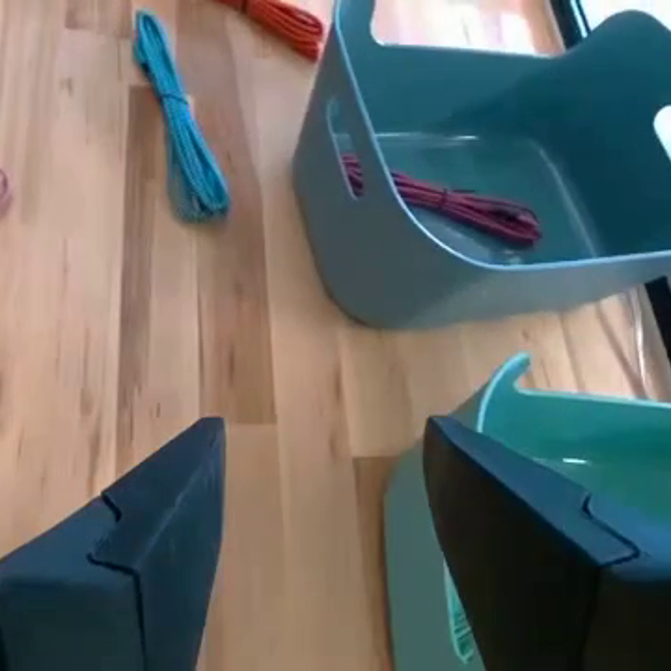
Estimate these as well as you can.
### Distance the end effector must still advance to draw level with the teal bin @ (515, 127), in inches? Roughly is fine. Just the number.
16

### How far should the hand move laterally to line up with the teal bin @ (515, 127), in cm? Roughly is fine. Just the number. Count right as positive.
18

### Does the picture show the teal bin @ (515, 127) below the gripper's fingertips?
no

